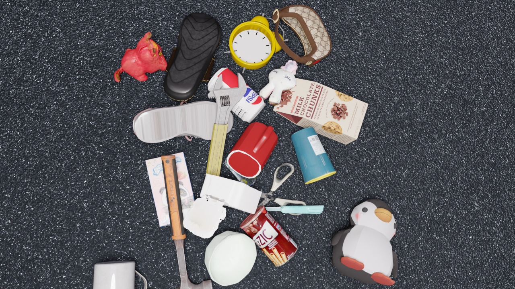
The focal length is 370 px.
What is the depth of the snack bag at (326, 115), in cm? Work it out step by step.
Edges: (282, 93), (361, 125)
True span across the line of sight ≈ 20.9 cm
Span in the image = sqrt((361 - 282)^2 + (125 - 93)^2) = 85 px
Depth = focal length * true span / span in the image = 370 * 20.9 / 85 = 91.0 cm
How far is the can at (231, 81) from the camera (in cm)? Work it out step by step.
Edges: (212, 76), (257, 115)
True span across the line of sight ≈ 14.1 cm
Span in the image = sqrt((257 - 212)^2 + (115 - 76)^2) = 60 px
Depth = focal length * true span / span in the image = 370 * 14.1 / 60 = 87.0 cm
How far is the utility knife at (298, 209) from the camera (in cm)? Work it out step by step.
Edges: (266, 209), (323, 209)
True span across the line of sight ≈ 13.4 cm
Span in the image = 323 - 266 = 57 px
Depth = focal length * true span / span in the image = 370 * 13.4 / 57 = 87.0 cm
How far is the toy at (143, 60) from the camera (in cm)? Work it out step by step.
Edges: (114, 79), (160, 47)
True span across the line of sight ≈ 12.9 cm
Span in the image = sqrt((160 - 114)^2 + (79 - 47)^2) = 56 px
Depth = focal length * true span / span in the image = 370 * 12.9 / 56 = 85.2 cm
